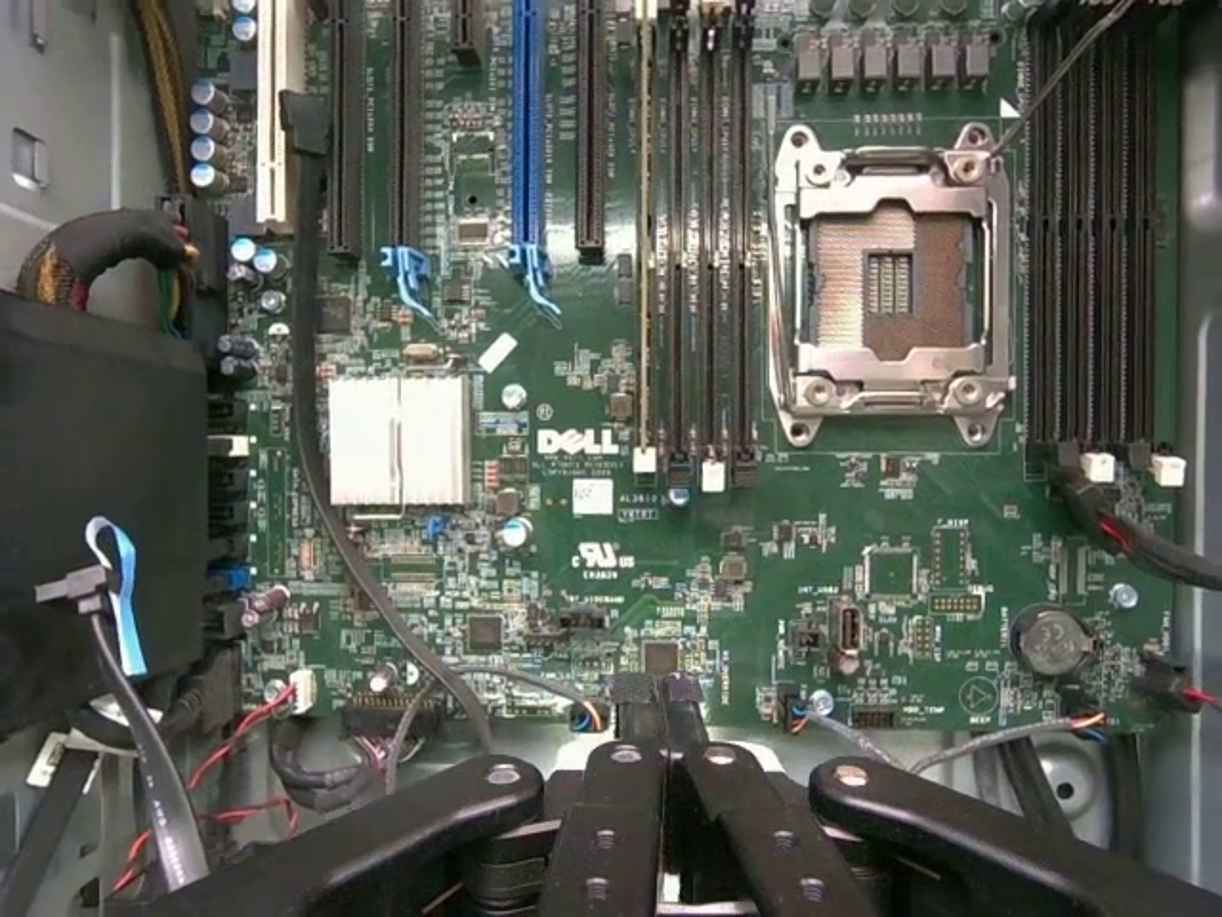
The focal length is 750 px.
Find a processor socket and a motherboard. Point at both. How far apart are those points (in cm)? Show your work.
Processor socket: pixel (888, 266), depth ≈ 23.9 cm
Motherboard: pixel (722, 333), depth ≈ 24.2 cm
Difference in the image plane ≈ 5.7 cm
Depth difference = 24.2 - 23.9 = 0.3 cm
Straight-line distance = √(difference in the image plane² + depth difference²) = √(5.7² + 0.3²) = 5.7 cm
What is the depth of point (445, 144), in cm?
25.0
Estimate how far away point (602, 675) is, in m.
0.25
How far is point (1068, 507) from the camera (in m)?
0.23
